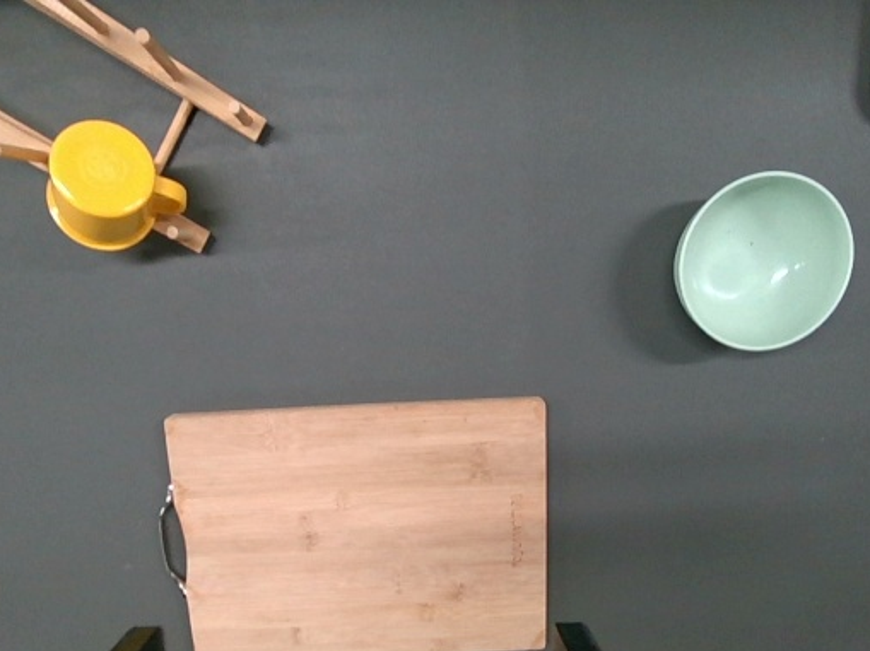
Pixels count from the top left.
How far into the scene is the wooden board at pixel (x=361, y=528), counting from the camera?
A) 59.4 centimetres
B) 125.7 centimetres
A) 59.4 centimetres
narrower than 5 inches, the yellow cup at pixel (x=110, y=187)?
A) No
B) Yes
B) Yes
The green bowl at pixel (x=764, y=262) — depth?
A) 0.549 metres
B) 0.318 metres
A) 0.549 metres
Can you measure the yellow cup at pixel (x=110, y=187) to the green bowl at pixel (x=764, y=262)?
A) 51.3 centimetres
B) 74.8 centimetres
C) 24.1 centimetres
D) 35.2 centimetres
A) 51.3 centimetres
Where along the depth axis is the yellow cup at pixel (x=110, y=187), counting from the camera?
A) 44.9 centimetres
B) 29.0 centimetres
A) 44.9 centimetres
